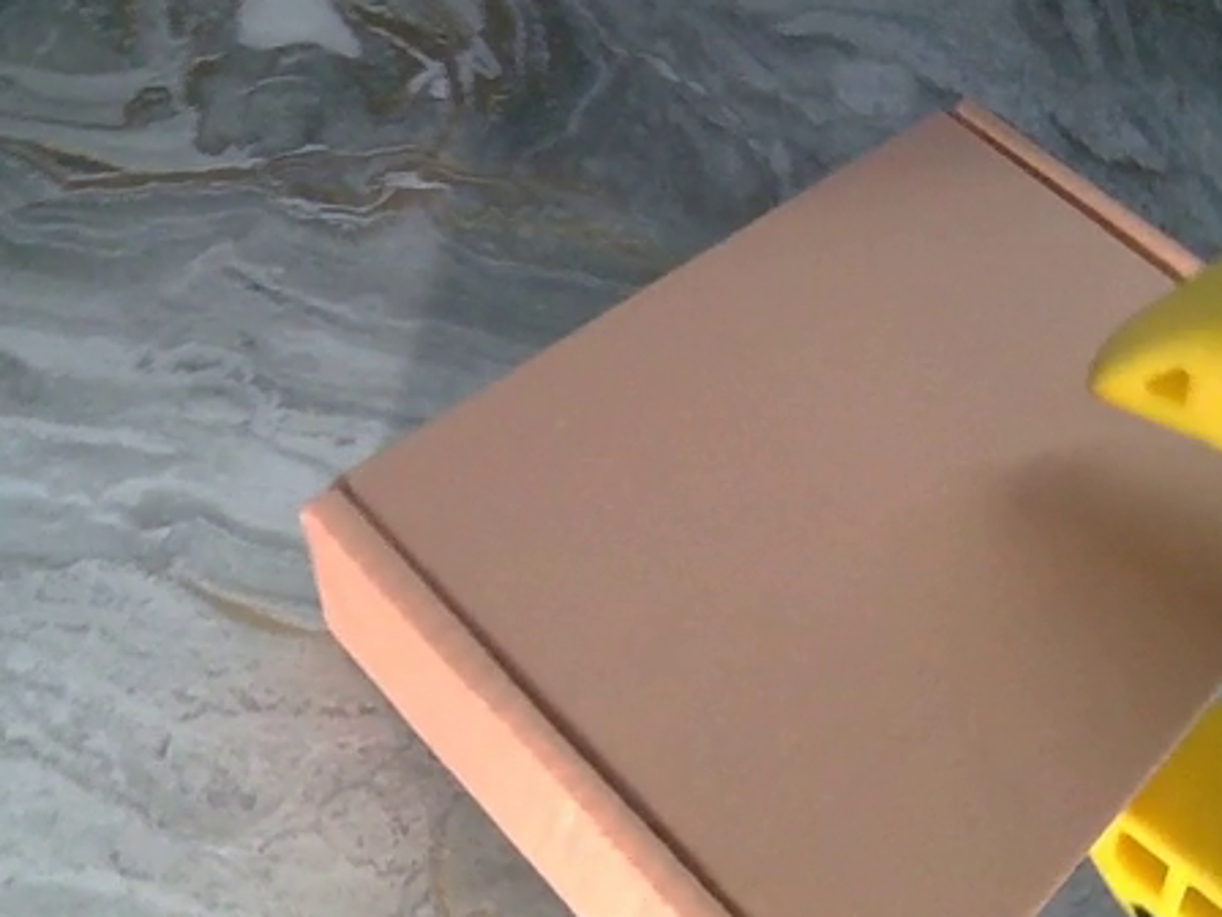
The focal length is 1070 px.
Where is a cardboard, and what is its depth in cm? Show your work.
Pixel: (792, 604)
Opposite edges: (662, 282), (1043, 903)
Size in pixels = √((1043 - 662)² + (903 - 282)²) = 729 px
Actual size ≈ 10.6 cm
Depth = focal length · actual size / size in pixels = 1070 · 10.6 / 729 = 15.6 cm
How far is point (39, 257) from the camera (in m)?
0.173
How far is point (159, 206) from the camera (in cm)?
18.2
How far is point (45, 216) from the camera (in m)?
0.175
